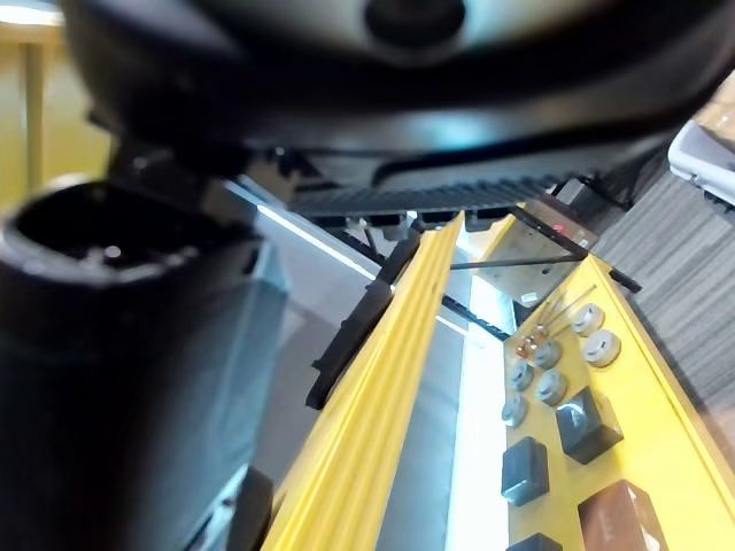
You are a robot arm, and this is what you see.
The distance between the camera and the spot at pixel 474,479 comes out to 930mm.
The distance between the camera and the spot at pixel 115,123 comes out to 52mm.
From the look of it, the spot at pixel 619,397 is 690mm from the camera.
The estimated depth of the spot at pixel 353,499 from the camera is 196mm.
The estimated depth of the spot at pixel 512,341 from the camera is 1182mm.
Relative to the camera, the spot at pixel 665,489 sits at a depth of 523mm.
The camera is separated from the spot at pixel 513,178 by 55mm.
